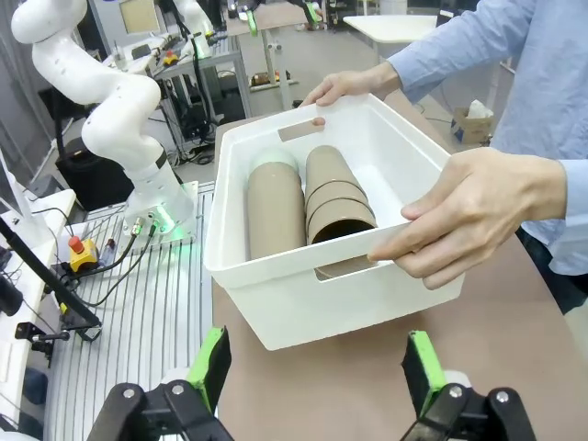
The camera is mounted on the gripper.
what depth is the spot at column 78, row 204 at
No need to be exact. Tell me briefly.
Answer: The spot at column 78, row 204 is at a depth of 209 cm.
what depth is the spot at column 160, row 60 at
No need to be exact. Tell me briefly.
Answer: The spot at column 160, row 60 is at a depth of 209 cm.
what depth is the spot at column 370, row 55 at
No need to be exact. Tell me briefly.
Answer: The spot at column 370, row 55 is at a depth of 367 cm.
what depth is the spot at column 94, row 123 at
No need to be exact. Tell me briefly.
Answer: The spot at column 94, row 123 is at a depth of 57 cm.
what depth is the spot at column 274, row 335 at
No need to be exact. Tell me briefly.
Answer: The spot at column 274, row 335 is at a depth of 35 cm.
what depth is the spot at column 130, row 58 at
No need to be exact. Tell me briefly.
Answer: The spot at column 130, row 58 is at a depth of 220 cm.
